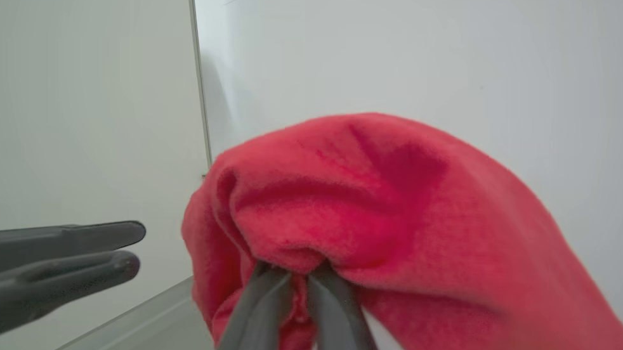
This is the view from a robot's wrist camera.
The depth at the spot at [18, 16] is 0.487 m.
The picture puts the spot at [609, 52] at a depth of 0.448 m.
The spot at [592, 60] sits 0.462 m from the camera.
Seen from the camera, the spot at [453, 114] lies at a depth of 0.604 m.
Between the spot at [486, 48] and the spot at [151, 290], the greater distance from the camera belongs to the spot at [151, 290].
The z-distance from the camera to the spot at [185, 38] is 0.732 m.
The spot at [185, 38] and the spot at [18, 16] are 0.308 m apart.
